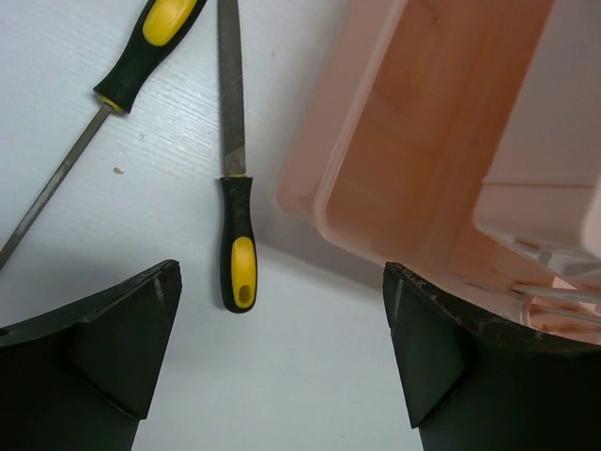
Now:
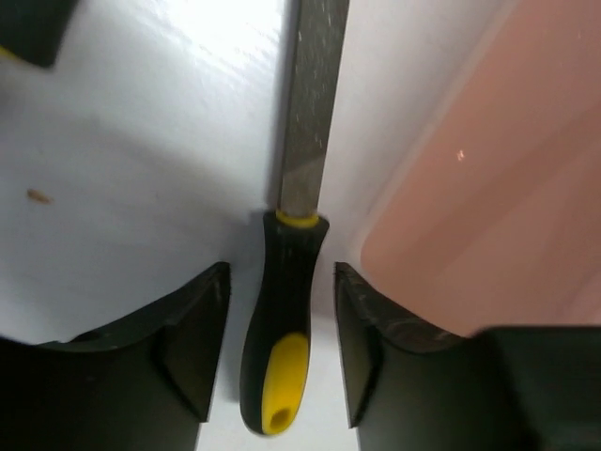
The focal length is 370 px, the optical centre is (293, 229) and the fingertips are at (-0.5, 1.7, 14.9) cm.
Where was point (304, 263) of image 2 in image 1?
[243, 191]
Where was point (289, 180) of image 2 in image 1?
[229, 158]
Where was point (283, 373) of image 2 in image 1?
[239, 259]
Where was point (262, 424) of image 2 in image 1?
[234, 298]
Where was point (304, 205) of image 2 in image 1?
[238, 168]
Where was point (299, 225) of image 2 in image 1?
[236, 176]
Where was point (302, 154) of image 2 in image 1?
[233, 145]
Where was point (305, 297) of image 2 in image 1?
[247, 213]
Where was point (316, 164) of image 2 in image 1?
[241, 149]
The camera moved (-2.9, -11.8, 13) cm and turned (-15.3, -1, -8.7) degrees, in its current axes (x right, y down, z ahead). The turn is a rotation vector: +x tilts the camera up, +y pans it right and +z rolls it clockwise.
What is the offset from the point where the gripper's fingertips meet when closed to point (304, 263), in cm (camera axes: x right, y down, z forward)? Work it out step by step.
Same point in image 1: (243, 191)
Lens distortion: small
Corrected for the turn = (243, 191) rotated by (15.3, 1, 8.7) degrees = (261, 79)
Parallax in y = 79 − 263 = -184 px
Pixels from centre = 79 − 229 = -150 px
Depth = (focal length × move down − pixels from centre × move ahead) / parallax = (370 × (-11.8) − (-150) × 13) / (-184) = (-4366 − (-1950)) / (-184) = -2416 / (-184) = 13.1 cm
Right of the camera = (x − centre x) × depth / focal length = (304 − 293) × 13.1 / 370 = 0.4 cm
Down from the camera = (y − centre y) × depth / focal length = (263 − 229) × 13.1 / 370 = 1.2 cm
Offset = (right, down, depth) − fingertips = (0.4, 1.2, 13.1) − (-0.5, 1.7, 14.9) = (0.9, -0.5, -1.8) cm
Between the fingers? maybe
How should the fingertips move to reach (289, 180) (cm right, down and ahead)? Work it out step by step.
Same point in image 1: (229, 158)
Lens distortion: small
Corrected for the turn = (229, 158) rotated by (15.3, 1, 8.7) degrees = (250, 38)
Parallax in y = 38 − 180 = -142 px
Pixels from centre = 38 − 229 = -191 px
Depth = (focal length × move down − pixels from centre × move ahead) / parallax = (370 × (-11.8) − (-191) × 13) / (-142) = (-4366 − (-2483)) / (-142) = -1883 / (-142) = 13.3 cm
Right of the camera = (x − centre x) × depth / focal length = (289 − 293) × 13.3 / 370 = -0.1 cm
Down from the camera = (y − centre y) × depth / focal length = (180 − 229) × 13.3 / 370 = -1.8 cm
Offset = (right, down, depth) − fingertips = (-0.1, -1.8, 13.3) − (-0.5, 1.7, 14.9) = (0.4, -3.5, -1.6) cm
Between the fingers? no
